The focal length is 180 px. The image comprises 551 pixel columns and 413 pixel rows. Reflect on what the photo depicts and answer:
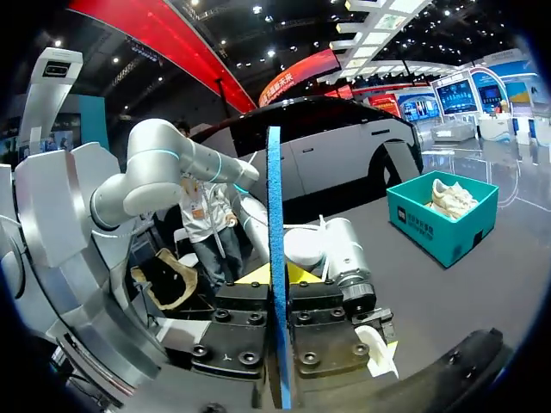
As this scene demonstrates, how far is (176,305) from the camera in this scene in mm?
1269

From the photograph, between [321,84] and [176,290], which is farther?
[321,84]

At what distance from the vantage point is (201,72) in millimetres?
4619

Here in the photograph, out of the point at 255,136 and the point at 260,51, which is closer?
the point at 255,136

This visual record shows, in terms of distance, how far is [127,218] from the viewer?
0.314 meters

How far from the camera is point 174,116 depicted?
581.4 cm

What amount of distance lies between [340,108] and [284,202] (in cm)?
164.3

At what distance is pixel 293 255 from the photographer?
0.384 m

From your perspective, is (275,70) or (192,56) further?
(275,70)

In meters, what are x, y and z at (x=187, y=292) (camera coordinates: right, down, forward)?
(-0.896, 0.916, 1.447)

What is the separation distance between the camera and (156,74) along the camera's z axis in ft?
12.375

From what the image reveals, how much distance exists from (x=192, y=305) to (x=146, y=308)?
840 mm

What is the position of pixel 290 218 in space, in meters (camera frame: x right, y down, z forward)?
(0.171, 0.320, 2.796)

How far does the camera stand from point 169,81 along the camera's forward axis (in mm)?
4373

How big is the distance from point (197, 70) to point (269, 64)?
2.613 m

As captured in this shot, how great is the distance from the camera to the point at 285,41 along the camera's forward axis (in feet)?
14.186

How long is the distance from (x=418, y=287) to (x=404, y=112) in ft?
24.475
